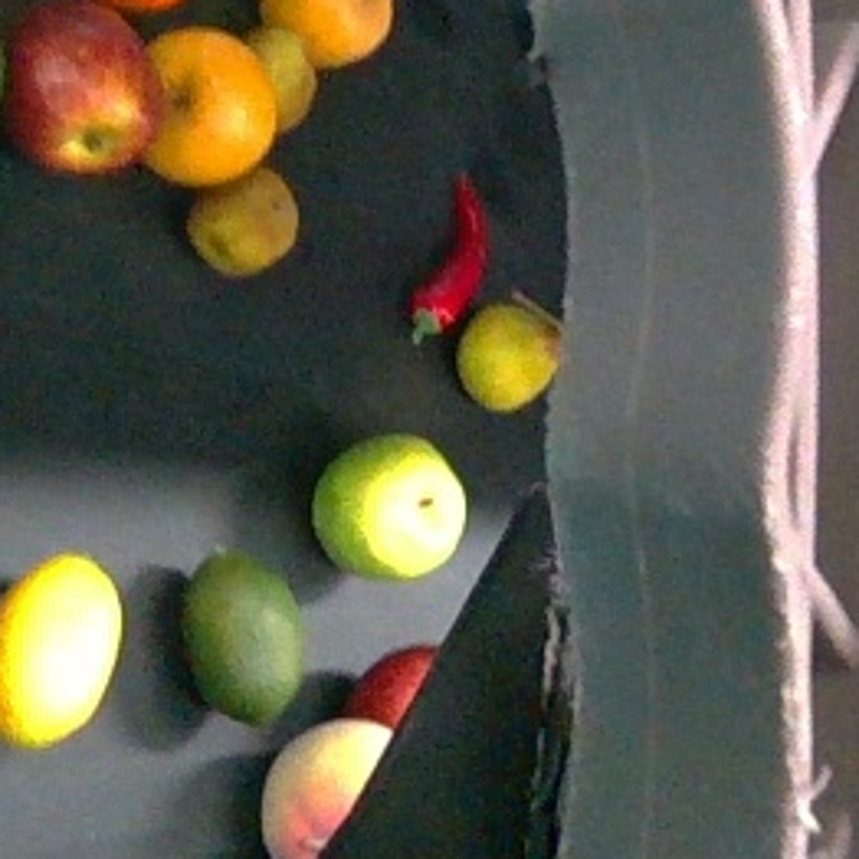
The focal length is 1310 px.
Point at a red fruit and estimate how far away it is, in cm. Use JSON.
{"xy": [83, 86], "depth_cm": 59.7}
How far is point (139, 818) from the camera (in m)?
0.578
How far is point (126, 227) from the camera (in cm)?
67.3
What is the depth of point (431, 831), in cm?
6.5
